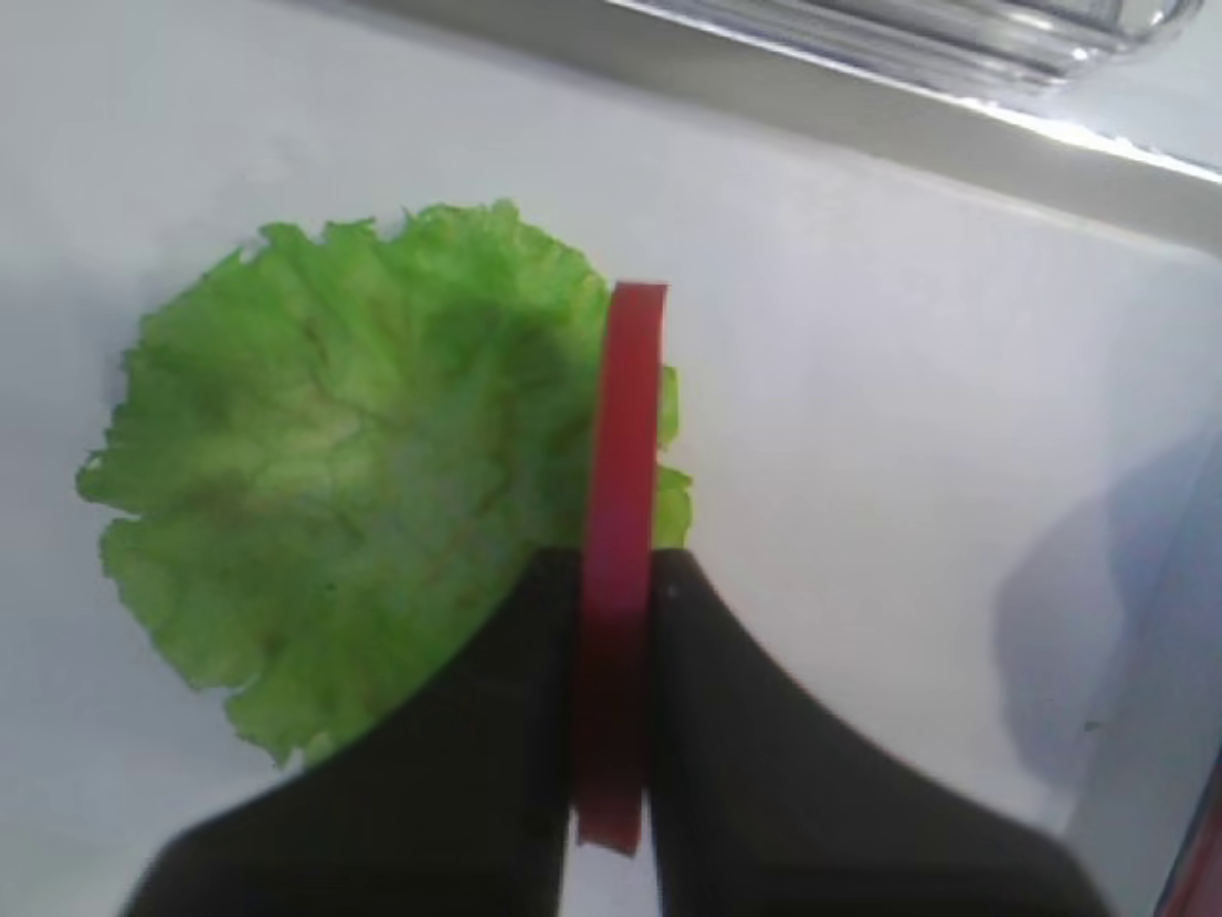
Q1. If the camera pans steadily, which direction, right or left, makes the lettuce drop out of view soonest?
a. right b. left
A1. a

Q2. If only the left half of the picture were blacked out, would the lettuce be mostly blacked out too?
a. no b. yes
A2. b

